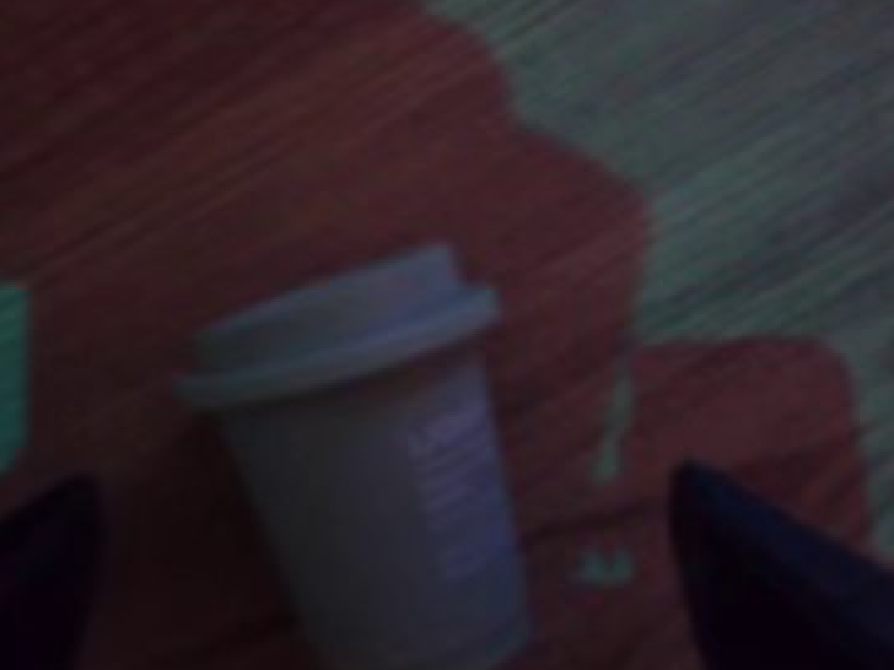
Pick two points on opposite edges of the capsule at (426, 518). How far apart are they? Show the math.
Physical size ~ 4.4 cm
Opposite edges: (309, 285), (499, 664)
Size in the image = sqrt((499 - 309)**2 + (664 - 285)**2) = 424 px
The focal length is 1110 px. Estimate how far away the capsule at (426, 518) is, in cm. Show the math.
Distance from the camera = focal length * physical size / size in the image = 1110 * 4.4 / 424 = 11.5 cm
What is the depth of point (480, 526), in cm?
11.5
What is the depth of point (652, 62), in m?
0.153
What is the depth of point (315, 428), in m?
0.109
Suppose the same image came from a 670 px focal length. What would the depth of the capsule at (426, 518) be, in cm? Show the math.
Distance from the camera = focal length * physical size / size in the image = 670 * 4.4 / 424 = 7.0 cm
